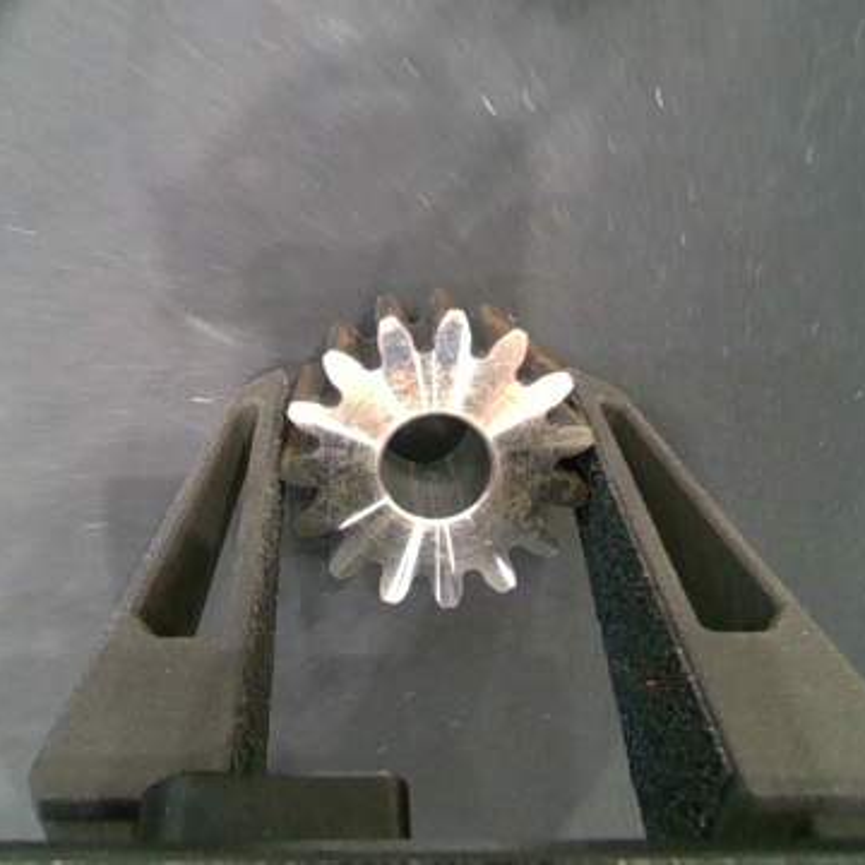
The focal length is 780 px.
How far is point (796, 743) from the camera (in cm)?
6.5
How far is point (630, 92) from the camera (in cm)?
11.9
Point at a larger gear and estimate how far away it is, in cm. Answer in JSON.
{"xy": [438, 479], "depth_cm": 11.7}
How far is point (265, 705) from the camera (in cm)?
8.3
